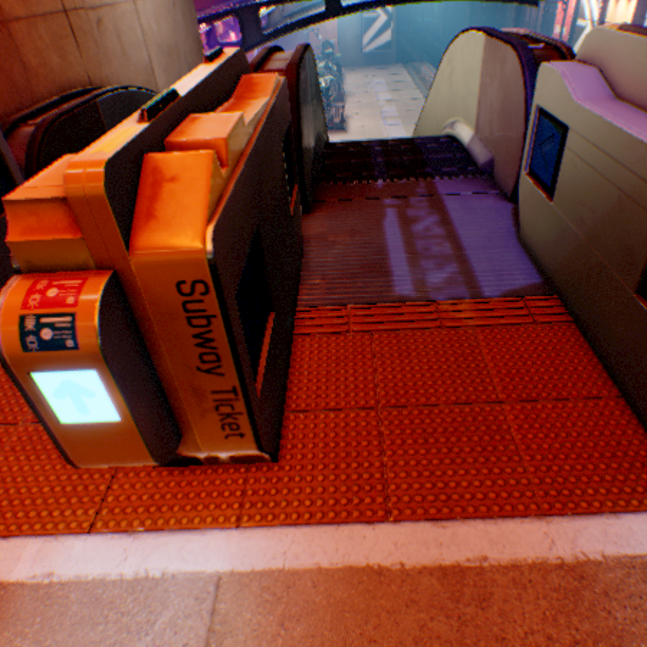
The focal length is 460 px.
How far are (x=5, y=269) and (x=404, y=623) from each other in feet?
9.47

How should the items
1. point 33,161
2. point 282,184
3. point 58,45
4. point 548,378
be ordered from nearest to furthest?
point 548,378 < point 282,184 < point 33,161 < point 58,45

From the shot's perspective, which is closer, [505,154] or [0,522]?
[0,522]

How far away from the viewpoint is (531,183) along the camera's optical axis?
2719mm

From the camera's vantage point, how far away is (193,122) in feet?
4.88

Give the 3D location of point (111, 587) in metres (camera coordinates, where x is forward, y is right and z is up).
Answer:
(1.54, -0.67, -0.83)

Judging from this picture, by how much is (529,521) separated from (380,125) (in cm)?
2805

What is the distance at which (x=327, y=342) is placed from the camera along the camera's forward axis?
7.72 ft

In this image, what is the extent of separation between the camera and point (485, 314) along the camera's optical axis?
2.41m

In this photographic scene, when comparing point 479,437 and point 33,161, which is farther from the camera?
point 33,161

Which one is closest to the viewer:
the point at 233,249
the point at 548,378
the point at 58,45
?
the point at 233,249

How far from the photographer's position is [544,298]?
247 centimetres

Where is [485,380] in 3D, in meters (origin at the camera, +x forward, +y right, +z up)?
(2.06, 0.74, -0.25)

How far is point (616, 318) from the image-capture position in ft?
6.29

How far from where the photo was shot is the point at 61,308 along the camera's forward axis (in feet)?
3.50

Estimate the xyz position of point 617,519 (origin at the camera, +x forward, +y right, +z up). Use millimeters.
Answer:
(1539, 994, -658)

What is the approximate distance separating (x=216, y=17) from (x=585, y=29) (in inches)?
919

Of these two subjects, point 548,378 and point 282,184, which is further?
point 282,184

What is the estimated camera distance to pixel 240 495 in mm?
1735

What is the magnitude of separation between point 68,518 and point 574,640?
5.51 ft

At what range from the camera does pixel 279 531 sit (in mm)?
1625

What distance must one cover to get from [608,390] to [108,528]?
205 centimetres

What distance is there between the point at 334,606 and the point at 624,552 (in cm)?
93
